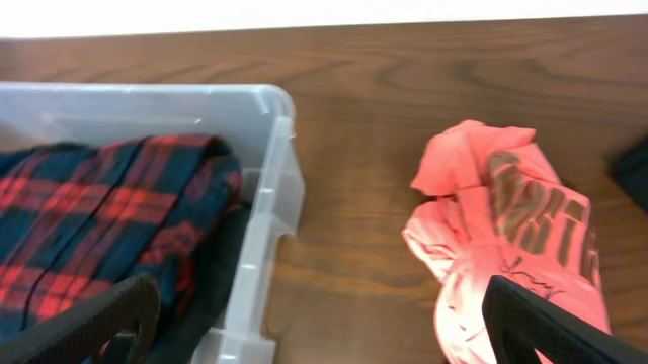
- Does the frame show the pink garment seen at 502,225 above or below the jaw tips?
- The pink garment seen at 502,225 appears above the jaw tips in the frame.
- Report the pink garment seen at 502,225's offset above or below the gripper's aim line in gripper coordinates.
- It's 7.4 cm down in the gripper's frame.
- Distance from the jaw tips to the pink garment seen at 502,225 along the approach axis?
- About 15.8 cm, forward only.
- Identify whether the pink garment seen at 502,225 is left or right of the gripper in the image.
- Right, that's it.
